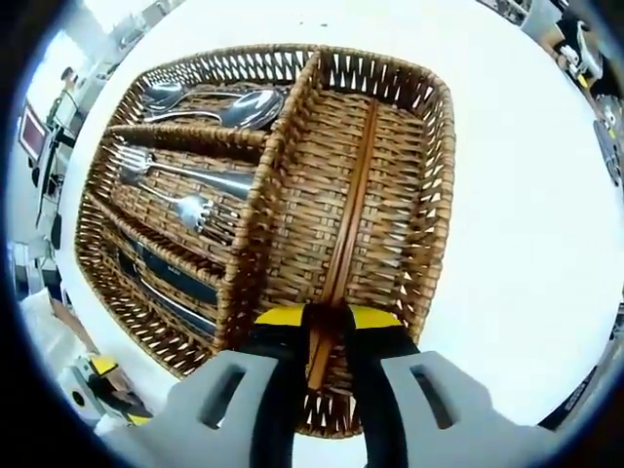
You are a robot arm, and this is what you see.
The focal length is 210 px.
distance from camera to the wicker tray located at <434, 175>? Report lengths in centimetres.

~10.7 cm

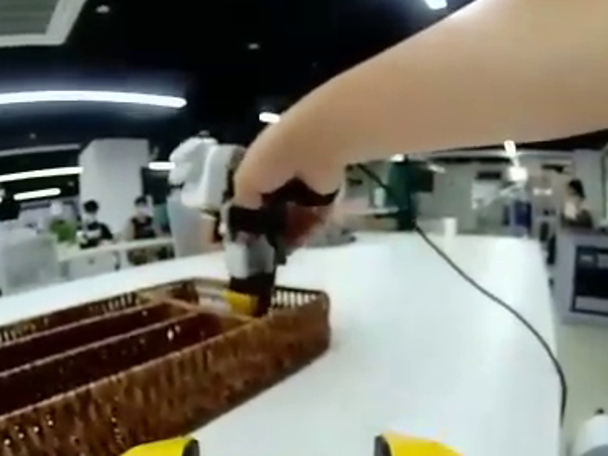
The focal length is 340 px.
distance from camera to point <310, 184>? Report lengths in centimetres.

~29.1 cm

